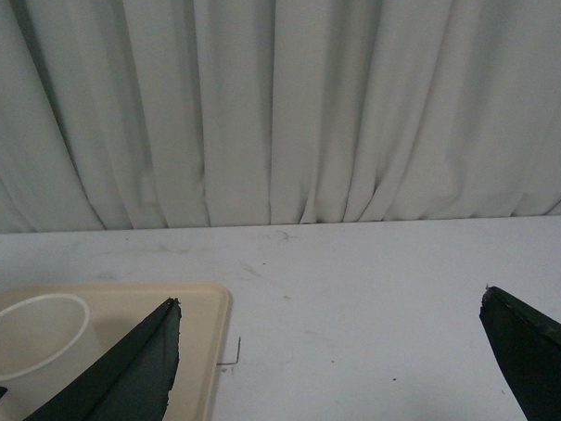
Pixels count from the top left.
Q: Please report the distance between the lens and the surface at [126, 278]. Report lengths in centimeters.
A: The camera is separated from the surface at [126, 278] by 52.6 cm.
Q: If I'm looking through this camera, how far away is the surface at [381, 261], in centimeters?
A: Measured from the camera, the surface at [381, 261] is 55.4 cm away.
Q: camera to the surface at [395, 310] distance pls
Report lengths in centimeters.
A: The camera is separated from the surface at [395, 310] by 46.6 cm.
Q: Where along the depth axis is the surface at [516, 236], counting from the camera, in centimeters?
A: Looking through the camera, the surface at [516, 236] is about 60.6 cm away.
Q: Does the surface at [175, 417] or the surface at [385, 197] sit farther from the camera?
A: Between the surface at [175, 417] and the surface at [385, 197], the one lying at greater depth is the surface at [385, 197].
